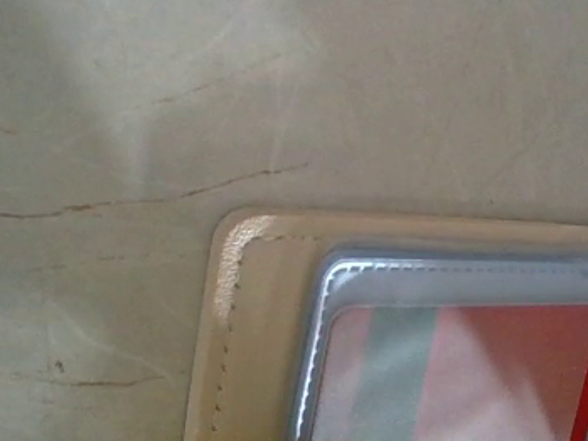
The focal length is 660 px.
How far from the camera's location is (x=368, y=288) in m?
0.10

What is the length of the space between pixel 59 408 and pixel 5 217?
0.99 inches

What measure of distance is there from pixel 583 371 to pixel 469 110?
2.43 inches

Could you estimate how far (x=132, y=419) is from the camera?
0.282ft

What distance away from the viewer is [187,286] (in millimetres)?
83

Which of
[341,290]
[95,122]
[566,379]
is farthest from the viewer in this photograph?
[566,379]

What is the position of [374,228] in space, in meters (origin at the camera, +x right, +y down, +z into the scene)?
(0.011, 0.001, 0.093)

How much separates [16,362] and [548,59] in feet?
0.27

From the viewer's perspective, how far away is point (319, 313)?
0.304ft

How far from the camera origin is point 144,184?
3.02 inches

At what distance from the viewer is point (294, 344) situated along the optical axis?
0.09 meters

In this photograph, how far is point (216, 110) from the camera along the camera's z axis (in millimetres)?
78

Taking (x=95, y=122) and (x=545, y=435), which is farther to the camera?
(x=545, y=435)

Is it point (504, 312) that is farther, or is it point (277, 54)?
point (504, 312)

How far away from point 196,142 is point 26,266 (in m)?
0.02

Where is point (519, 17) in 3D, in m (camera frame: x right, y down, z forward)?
(0.032, -0.029, 0.093)

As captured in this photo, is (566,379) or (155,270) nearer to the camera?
(155,270)

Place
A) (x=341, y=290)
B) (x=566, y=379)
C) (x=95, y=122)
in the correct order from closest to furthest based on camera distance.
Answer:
1. (x=95, y=122)
2. (x=341, y=290)
3. (x=566, y=379)

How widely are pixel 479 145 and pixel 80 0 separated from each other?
2.29 inches

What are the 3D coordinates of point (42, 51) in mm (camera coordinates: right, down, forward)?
(-25, -17, 68)

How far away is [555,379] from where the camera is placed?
0.395 ft

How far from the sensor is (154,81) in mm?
74
